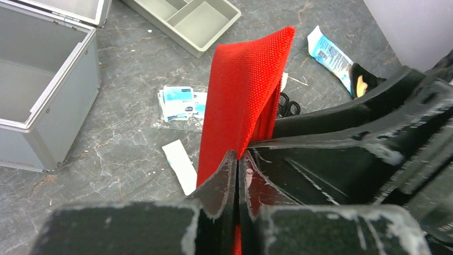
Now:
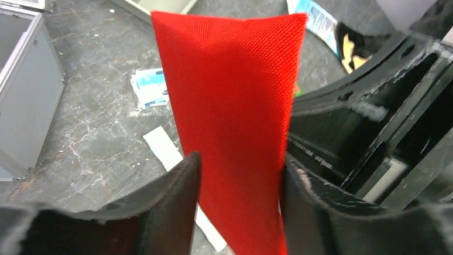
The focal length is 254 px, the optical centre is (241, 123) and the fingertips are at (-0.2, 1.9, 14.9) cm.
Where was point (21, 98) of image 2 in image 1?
[66, 98]
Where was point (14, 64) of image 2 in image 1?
[68, 69]
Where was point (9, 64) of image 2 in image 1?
[64, 68]
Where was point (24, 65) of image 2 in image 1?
[74, 70]
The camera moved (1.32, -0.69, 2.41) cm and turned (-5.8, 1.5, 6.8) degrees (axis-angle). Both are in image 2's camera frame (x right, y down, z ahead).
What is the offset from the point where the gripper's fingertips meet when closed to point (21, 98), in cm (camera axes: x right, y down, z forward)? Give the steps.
Match in image 1: (66, 98)
Lens distortion: small
Corrected for the turn = (66, 98) rotated by (5.8, -1.5, -6.8) degrees = (51, 93)
Parallax in x = 51 - 21 = 30 px
Pixels from centre = 51 - 241 = -190 px
Depth = (focal length * move right - pixels from centre * move ahead) / parallax = (254 * 1.32 - (-190) * 2.41) / 30 = (335.28 - (-457.9)) / 30 = 793.18 / 30 = 26.4 cm
Right of the camera: about -23.3 cm
Down from the camera: about -2.7 cm
Offset = (right, down, depth) - fingertips = (-23.3, -2.7, 26.4) - (-0.2, 1.9, 14.9) = (-23.1, -4.6, 11.5) cm
If I closed now, would that point be between the fingertips? no
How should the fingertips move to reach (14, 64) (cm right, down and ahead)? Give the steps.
Match in image 1: (68, 69)
Lens distortion: small
Corrected for the turn = (68, 69) rotated by (5.8, -1.5, -6.8) degrees = (47, 63)
Parallax in x = 47 - 14 = 33 px
Pixels from centre = 47 - 241 = -194 px
Depth = (focal length * move right - pixels from centre * move ahead) / parallax = (254 * 1.32 - (-194) * 2.41) / 33 = (335.28 - (-467.54)) / 33 = 802.82 / 33 = 24.3 cm
Right of the camera: about -22.1 cm
Down from the camera: about -5.7 cm
Offset = (right, down, depth) - fingertips = (-22.1, -5.7, 24.3) - (-0.2, 1.9, 14.9) = (-21.9, -7.6, 9.4) cm
If I closed now, would that point be between the fingertips? no
